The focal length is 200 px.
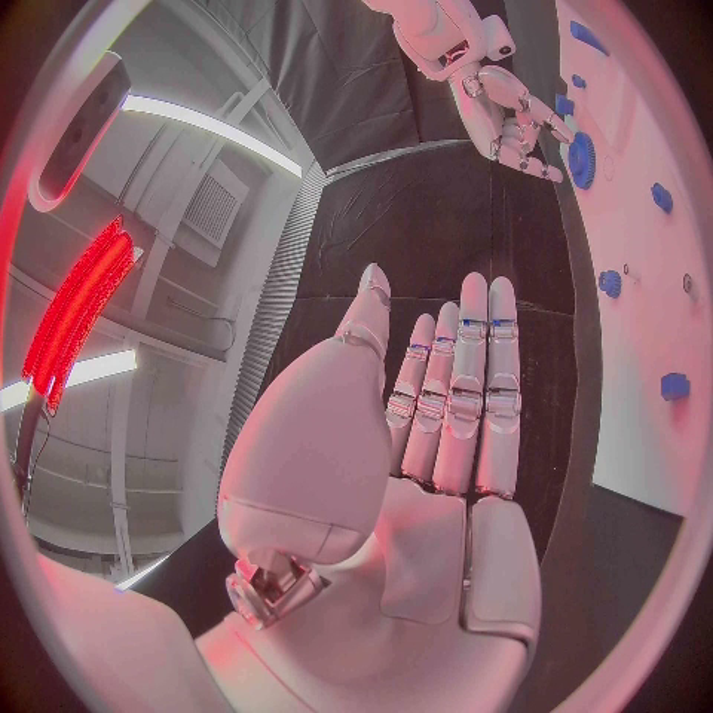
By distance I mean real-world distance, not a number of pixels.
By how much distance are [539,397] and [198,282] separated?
8.383 ft

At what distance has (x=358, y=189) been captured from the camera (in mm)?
1122

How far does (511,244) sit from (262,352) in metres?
1.48

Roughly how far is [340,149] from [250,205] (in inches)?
57.07

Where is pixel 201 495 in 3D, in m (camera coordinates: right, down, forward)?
(-1.494, 1.028, 1.400)

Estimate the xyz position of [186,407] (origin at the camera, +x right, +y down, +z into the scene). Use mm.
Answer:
(-1611, 361, 1459)

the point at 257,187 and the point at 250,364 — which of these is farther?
the point at 257,187

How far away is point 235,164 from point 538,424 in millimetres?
3091

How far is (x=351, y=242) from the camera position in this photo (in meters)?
1.04

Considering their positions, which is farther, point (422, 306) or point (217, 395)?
point (217, 395)

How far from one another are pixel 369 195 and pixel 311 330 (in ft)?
2.38

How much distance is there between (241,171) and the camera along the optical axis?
1800 millimetres

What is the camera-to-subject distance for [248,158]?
1.83m

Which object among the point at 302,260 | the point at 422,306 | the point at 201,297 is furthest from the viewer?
the point at 201,297

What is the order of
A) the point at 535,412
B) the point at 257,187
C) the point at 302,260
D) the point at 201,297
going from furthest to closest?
1. the point at 257,187
2. the point at 201,297
3. the point at 302,260
4. the point at 535,412

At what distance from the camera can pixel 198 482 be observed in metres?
1.43

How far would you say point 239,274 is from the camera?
180.8 cm

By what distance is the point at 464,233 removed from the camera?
69.9cm

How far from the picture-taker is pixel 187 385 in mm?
1486

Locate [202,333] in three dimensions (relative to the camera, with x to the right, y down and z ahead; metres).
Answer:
(-1.552, -0.204, 1.649)

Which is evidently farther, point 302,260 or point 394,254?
point 302,260

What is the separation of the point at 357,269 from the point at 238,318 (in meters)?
1.36

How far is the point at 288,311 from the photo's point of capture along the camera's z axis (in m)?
1.24
